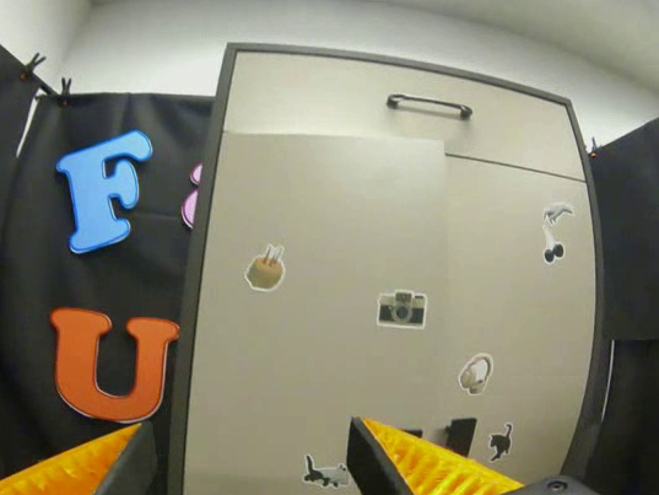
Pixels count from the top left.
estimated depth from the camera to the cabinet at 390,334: 37.4 centimetres
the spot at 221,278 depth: 36.3 centimetres
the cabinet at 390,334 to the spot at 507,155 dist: 30.0 centimetres
